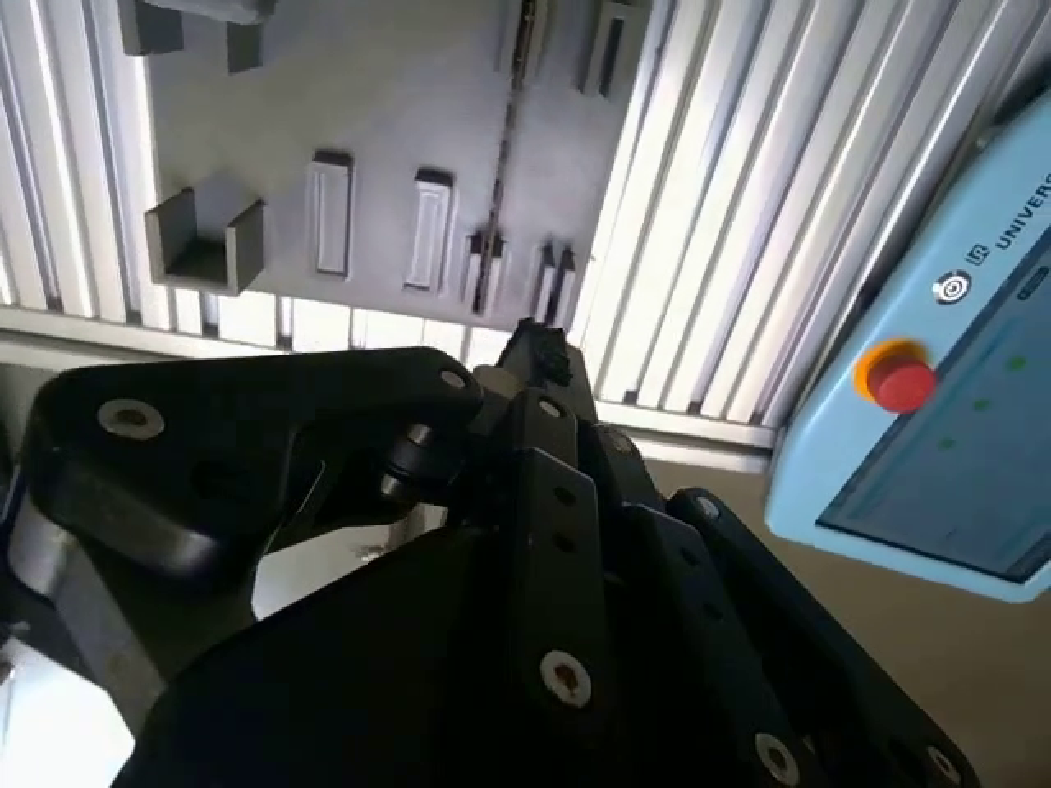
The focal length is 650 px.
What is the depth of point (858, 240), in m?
0.331
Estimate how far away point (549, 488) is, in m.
0.092
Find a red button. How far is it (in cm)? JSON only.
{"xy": [904, 381], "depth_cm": 31.6}
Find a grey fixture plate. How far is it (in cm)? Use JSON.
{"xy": [388, 89], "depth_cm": 28.3}
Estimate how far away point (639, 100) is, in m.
0.295
